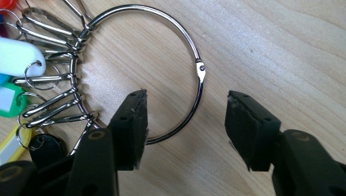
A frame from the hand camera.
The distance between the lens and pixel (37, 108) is 111mm.
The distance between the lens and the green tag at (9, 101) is 112mm.
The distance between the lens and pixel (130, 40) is 114mm.
